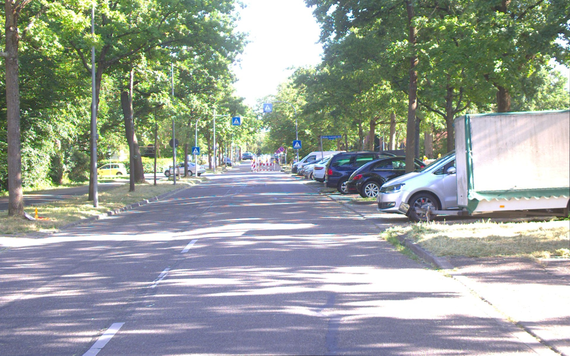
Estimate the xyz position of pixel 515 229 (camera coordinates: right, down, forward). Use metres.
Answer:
(4.18, 0.98, 18.26)

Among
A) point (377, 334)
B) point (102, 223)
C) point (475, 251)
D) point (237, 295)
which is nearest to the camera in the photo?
point (377, 334)

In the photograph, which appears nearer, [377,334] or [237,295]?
[377,334]

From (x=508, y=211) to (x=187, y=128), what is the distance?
55.8 metres

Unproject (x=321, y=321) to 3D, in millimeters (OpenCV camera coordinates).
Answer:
(365, 1406, 9760)

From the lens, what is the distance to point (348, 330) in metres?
9.27

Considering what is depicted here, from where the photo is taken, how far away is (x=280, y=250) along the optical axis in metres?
17.3

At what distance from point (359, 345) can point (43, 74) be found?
108 ft

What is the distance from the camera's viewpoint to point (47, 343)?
9.01 m

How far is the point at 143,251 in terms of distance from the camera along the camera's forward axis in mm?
18361

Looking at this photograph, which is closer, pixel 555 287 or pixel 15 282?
pixel 555 287

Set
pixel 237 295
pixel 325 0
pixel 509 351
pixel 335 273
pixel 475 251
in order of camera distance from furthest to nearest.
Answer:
pixel 325 0 > pixel 475 251 > pixel 335 273 > pixel 237 295 > pixel 509 351

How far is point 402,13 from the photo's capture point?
3393cm

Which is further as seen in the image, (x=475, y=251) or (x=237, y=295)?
(x=475, y=251)

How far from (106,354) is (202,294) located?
354cm

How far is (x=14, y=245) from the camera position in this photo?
20783 mm

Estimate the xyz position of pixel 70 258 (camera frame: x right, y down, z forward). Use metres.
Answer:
(-3.70, 1.45, 17.68)

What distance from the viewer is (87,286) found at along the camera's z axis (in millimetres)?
13195

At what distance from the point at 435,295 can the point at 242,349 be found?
12.8 feet

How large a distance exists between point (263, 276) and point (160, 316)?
3.24 meters

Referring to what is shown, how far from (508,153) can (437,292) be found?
882 cm

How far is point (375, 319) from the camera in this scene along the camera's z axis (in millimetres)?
9854

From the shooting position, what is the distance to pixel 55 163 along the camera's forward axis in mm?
60222
